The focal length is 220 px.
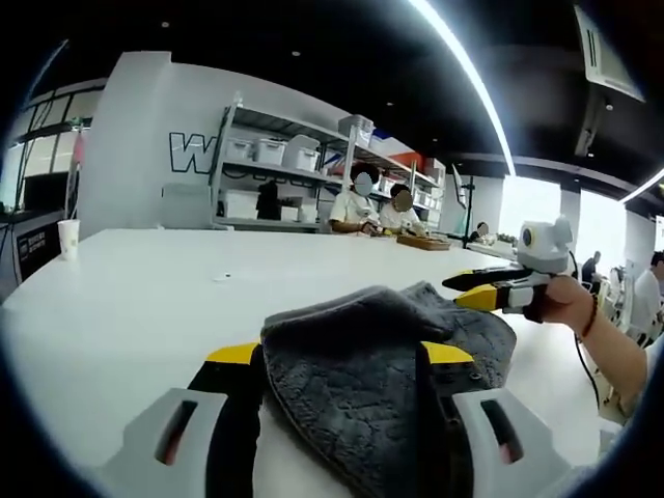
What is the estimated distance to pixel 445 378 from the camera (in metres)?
0.069

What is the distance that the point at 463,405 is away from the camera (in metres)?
0.053

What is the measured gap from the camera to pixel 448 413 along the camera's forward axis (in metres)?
0.051

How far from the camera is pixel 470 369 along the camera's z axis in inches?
2.83

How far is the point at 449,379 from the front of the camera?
0.223 feet

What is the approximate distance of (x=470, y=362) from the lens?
0.077 meters

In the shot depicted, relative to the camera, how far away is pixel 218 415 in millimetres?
45

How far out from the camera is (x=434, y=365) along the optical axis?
0.078m

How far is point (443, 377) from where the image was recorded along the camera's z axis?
70mm
